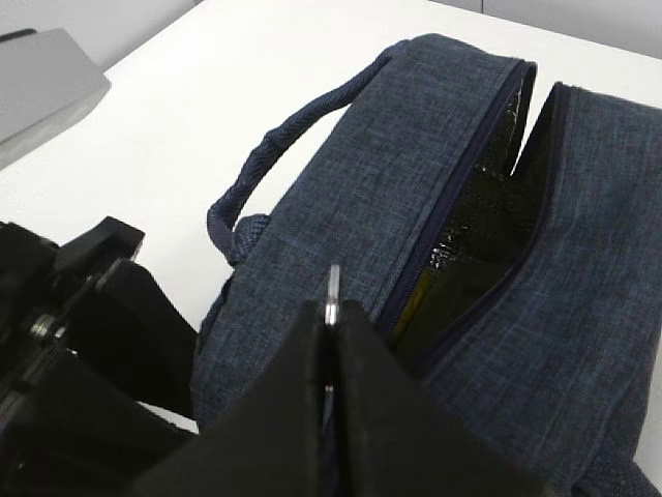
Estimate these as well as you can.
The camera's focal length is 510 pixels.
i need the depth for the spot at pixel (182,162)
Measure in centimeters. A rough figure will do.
51 cm.
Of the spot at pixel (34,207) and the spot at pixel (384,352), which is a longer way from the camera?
The spot at pixel (34,207).
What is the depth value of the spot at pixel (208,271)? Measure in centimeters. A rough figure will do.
43 cm.
